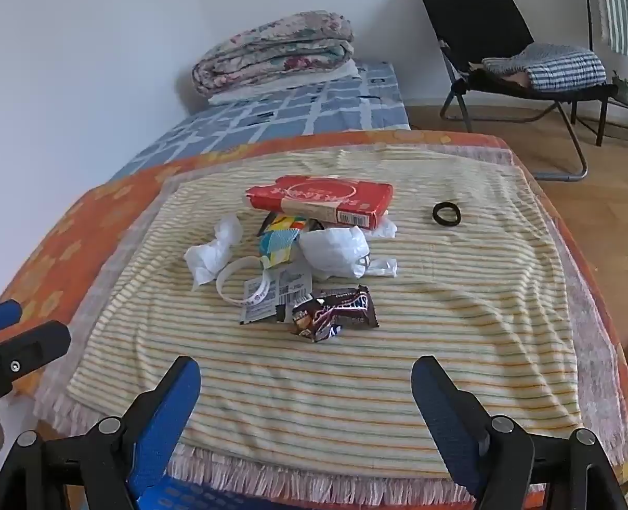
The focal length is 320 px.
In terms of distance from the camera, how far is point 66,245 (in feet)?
1.90

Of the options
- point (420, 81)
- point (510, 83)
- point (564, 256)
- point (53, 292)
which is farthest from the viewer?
point (420, 81)

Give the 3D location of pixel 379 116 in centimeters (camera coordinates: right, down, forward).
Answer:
(16.4, -34.6, 73.5)

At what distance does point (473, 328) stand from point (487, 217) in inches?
6.50

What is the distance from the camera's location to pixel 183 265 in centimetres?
37.9

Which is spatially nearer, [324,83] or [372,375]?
[372,375]

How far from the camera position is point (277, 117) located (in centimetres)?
90.6

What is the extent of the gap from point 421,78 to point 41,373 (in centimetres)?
195.0

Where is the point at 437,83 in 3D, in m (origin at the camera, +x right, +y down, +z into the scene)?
(0.700, -0.973, 1.526)

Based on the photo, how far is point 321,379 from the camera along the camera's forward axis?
24.0 centimetres

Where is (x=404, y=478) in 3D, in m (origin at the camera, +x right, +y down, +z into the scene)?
(0.063, 0.152, 0.173)

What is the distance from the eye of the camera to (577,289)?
0.25 m

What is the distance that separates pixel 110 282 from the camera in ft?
1.30

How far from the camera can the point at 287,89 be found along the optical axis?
123.9 cm

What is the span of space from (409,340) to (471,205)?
8.35 inches

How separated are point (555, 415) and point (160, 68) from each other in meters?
1.64

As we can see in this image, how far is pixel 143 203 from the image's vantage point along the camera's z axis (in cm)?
59.8

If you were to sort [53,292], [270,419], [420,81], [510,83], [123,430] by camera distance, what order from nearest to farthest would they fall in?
[123,430]
[270,419]
[53,292]
[510,83]
[420,81]

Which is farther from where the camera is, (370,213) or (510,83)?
(510,83)

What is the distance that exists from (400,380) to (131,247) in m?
0.44

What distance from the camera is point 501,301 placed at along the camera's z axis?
256 millimetres

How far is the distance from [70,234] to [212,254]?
55.6cm

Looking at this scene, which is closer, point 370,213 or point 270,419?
point 270,419
